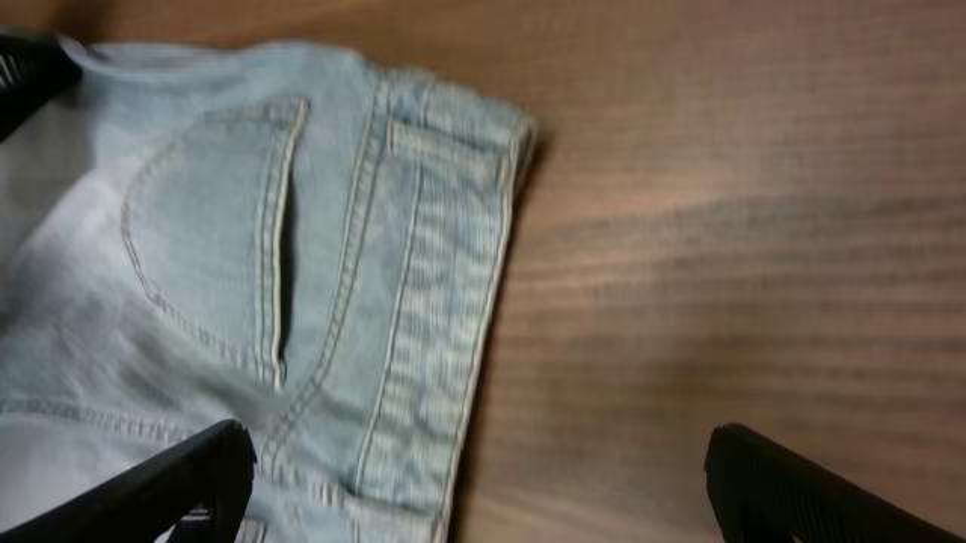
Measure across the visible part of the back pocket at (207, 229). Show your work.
Actual size ≈ 12.9 cm
Endpoints: (198, 342), (218, 112)
Size in pixels = √((218 - 198)² + (342 - 112)²) = 231 px
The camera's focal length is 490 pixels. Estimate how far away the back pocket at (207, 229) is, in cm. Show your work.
Distance from the camera = focal length · actual size / size in pixels = 490 · 12.9 / 231 = 27.4 cm
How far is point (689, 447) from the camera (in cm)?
17.4
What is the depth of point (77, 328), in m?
0.318
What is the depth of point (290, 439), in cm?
24.4
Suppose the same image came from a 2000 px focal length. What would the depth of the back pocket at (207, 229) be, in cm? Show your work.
Distance from the camera = focal length · actual size / size in pixels = 2000 · 12.9 / 231 = 111.7 cm
